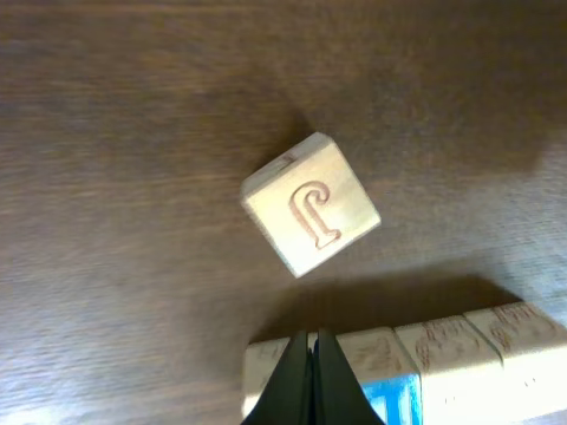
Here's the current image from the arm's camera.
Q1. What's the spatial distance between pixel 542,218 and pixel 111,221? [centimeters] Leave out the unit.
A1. 16.8

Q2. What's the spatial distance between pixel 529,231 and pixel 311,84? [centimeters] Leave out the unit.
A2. 10.8

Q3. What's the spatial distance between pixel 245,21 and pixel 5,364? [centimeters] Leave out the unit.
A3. 15.3

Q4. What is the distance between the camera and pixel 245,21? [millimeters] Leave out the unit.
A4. 126

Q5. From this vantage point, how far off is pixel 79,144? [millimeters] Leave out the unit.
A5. 133

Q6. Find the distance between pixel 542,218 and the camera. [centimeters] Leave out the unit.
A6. 14.9

